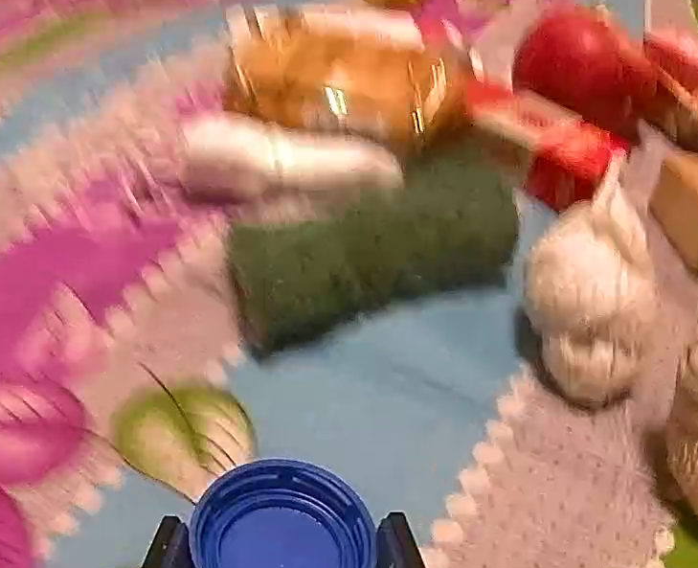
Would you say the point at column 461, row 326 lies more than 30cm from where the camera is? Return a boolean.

False

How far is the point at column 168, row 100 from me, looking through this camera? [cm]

Around 28.1cm.

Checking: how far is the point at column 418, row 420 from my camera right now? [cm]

Around 16.0cm.

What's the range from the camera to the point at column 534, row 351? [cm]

Around 17.8cm.

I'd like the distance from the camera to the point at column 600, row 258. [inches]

Around 6.4in.

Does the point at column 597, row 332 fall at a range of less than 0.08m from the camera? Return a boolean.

False

